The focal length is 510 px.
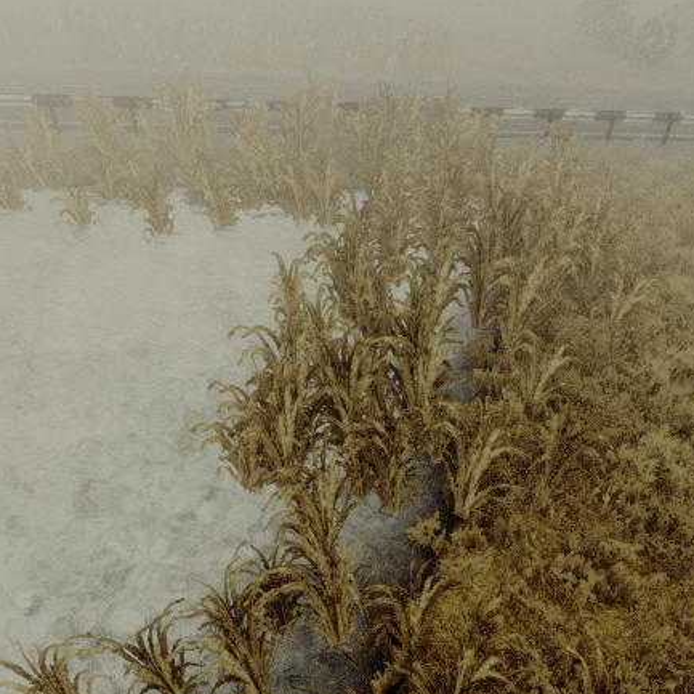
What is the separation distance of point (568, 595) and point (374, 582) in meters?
1.88

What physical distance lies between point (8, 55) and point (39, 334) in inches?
771

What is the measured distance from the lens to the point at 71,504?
6236mm

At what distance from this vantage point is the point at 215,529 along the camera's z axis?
577 centimetres

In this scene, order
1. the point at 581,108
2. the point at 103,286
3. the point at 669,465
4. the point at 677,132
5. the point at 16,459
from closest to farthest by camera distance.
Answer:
the point at 669,465 → the point at 16,459 → the point at 103,286 → the point at 677,132 → the point at 581,108

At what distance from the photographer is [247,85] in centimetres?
1872

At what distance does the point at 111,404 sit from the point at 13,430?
4.06 feet

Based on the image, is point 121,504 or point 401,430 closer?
point 401,430

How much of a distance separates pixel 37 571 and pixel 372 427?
3846 millimetres

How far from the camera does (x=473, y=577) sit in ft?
16.0

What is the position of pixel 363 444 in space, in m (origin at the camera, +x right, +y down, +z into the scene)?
(0.18, 0.98, 5.10)

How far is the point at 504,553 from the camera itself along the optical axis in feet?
17.3

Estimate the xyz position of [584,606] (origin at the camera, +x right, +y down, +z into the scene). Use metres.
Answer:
(2.33, 2.54, 4.82)

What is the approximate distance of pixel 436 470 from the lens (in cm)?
615

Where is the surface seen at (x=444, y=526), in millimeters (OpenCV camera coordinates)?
(1090, 1975, 5536)

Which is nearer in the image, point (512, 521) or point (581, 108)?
point (512, 521)

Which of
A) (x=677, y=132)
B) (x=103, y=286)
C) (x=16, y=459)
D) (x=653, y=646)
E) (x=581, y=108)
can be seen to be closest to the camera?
(x=653, y=646)

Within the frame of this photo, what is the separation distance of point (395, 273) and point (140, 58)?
18.7 metres

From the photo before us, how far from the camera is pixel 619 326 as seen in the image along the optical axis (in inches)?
300

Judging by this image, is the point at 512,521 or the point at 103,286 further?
the point at 103,286

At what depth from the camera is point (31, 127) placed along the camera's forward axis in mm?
12014

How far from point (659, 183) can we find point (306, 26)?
2601 centimetres
